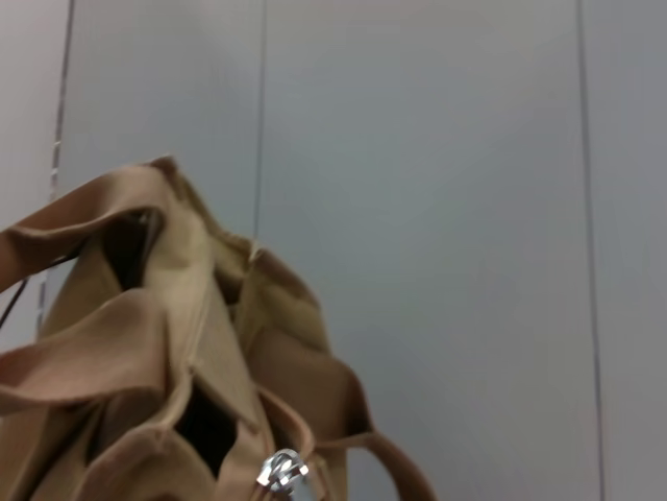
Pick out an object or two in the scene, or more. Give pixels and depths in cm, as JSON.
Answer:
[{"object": "wall panels", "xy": [417, 208], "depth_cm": 67.9}]

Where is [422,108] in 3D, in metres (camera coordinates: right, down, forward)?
(0.089, -0.157, 0.690)

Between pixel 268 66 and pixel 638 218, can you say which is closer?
pixel 638 218

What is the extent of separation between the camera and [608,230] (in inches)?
22.75

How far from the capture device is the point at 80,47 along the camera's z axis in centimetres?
99.7

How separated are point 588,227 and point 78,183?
72.9 cm

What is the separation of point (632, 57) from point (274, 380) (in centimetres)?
46.9

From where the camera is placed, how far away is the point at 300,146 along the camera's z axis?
0.771 metres

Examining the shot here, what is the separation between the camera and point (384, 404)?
66.4 centimetres

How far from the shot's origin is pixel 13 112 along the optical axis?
3.074ft

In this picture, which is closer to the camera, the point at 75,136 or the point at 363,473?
the point at 363,473

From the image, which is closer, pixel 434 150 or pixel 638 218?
pixel 638 218

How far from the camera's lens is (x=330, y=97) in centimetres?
75.7

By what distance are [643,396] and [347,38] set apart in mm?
500

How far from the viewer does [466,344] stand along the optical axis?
63.1 cm

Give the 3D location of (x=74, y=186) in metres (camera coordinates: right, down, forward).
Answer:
(-0.402, -0.099, 0.961)

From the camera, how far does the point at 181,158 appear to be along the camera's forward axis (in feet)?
2.839

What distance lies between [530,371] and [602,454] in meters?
0.091
